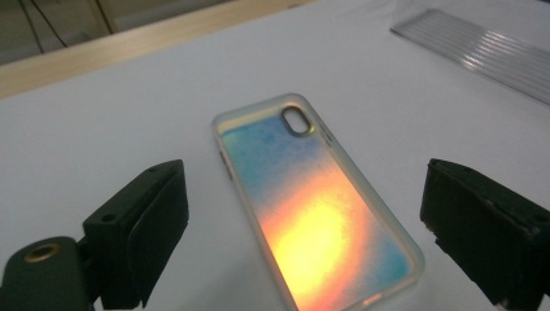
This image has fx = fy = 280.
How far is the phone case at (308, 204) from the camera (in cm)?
17.9
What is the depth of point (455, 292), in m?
0.14
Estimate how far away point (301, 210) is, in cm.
16.6
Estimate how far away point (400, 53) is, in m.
0.28
